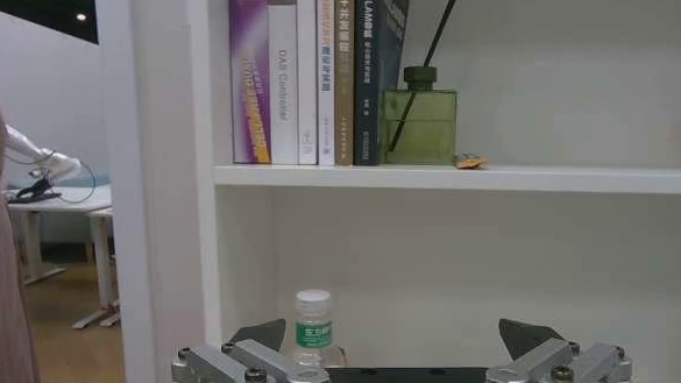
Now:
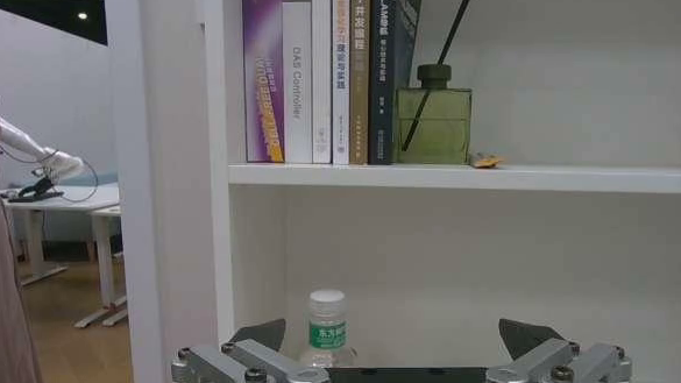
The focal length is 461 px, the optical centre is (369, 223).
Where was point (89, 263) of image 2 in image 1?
[87, 264]
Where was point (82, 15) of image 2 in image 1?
[80, 16]
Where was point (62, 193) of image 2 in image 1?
[59, 194]
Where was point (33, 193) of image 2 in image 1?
[30, 194]
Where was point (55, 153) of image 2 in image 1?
[52, 154]
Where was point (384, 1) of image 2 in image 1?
[368, 4]
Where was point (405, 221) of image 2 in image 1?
[394, 222]
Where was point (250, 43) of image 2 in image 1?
[237, 46]
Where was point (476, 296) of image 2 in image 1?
[465, 295]
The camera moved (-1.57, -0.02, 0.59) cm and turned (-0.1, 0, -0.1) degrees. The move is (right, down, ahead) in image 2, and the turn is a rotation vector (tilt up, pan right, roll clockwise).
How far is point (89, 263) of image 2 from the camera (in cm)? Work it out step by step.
Same point in image 1: (87, 264)
Lens distortion: small
Corrected for the turn = (87, 264) rotated by (0.1, 0, 0.1) degrees = (87, 263)
Shift in x = 87 - 89 = -2 px, too small to triangulate
Estimated depth ≈ 397.0 cm
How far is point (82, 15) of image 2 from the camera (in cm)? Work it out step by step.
Same point in image 1: (80, 16)
Lens distortion: small
Corrected for the turn = (80, 16) rotated by (0.1, 0, 0.1) degrees = (80, 15)
Shift in x = 80 - 82 = -2 px, too small to triangulate
Estimated depth ≈ 442.5 cm
